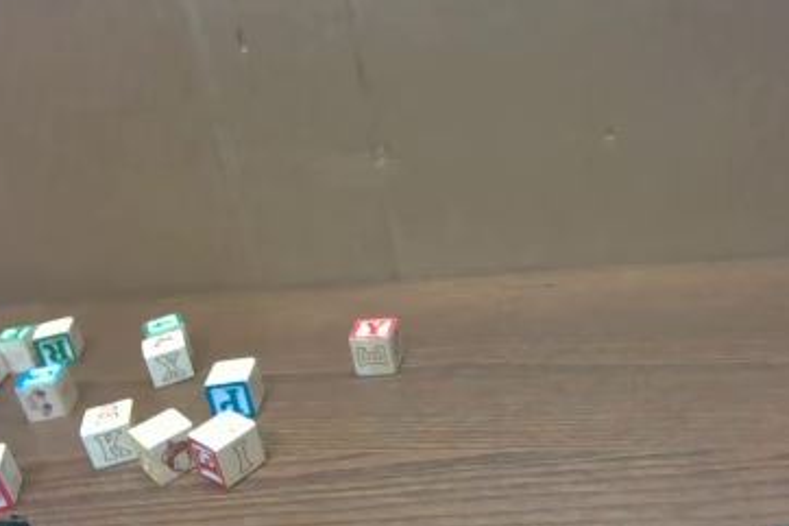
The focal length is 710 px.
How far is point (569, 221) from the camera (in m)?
0.609
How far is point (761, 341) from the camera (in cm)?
47.2
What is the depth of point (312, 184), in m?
0.640
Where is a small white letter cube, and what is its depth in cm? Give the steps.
Position in the image: (227, 446)
Edge pixels: (197, 468), (255, 429)
Apparent span = √((255 - 197)² + (468 - 429)²) = 70 px
True span ≈ 4.2 cm
Distance = focal length × true span / apparent span = 710 × 4.2 / 70 = 42.6 cm
